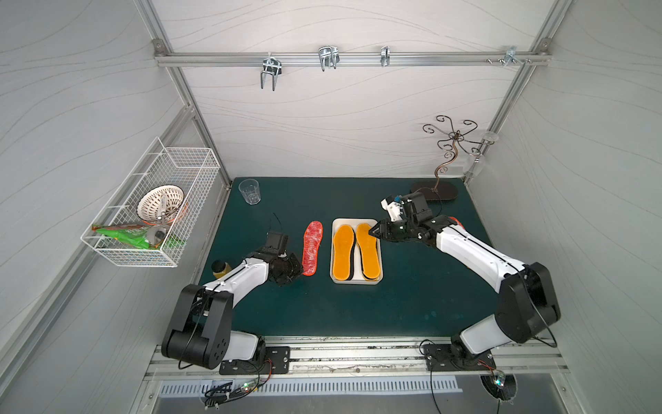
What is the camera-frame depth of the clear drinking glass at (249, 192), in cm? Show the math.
Edge pixels: (248, 178), (250, 205)
True span ≈ 12.0 cm
Span in pixels = √((250 - 248)² + (205 - 178)²) = 27 px
Focal length ≈ 250 px
Distance from the camera = focal length × true span / span in pixels = 250 × 12.0 / 27 = 111.1 cm
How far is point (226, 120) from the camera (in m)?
1.014
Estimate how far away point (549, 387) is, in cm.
72.2
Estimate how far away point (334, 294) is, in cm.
89.9
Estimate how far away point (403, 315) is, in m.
0.838
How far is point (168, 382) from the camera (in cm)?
72.0
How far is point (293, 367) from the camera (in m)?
0.742
